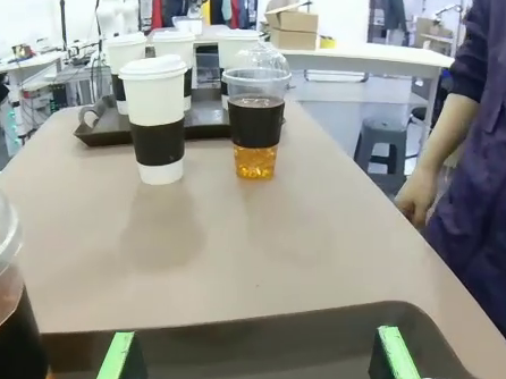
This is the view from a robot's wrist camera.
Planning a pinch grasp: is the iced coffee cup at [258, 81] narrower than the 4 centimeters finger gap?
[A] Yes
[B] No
[B]
